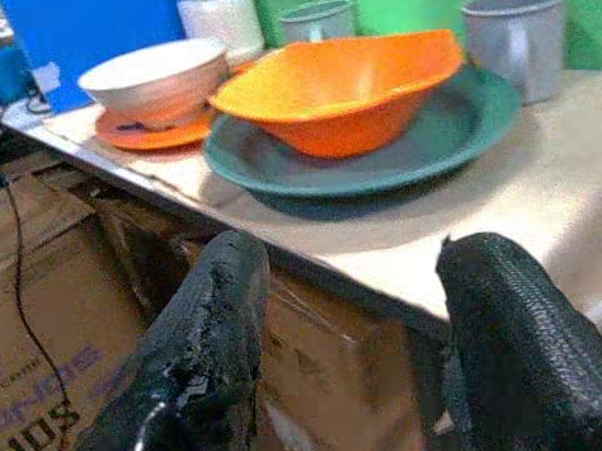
Camera distance of pixel x=352, y=131? (in centimetres) No need to be exact. Number only. -> 34
Which is closer to where the photo was taken from, pixel x=370, y=360 or pixel x=90, y=394? -> pixel x=370, y=360
Does the camera see pixel x=484, y=306 at a greater distance than pixel x=231, y=3? -> no
How far from pixel x=90, y=394 is pixel x=352, y=131? (in centimetres) No need to be exact. Number only. -> 73
How far back from pixel x=517, y=360 is pixel x=259, y=254 along the optical axis? (in centimetres) No need to be exact. Number only. -> 3
Length of the straight line joining pixel x=370, y=360 and pixel x=517, y=360? (in centimetres) No need to be exact. Number only. -> 46
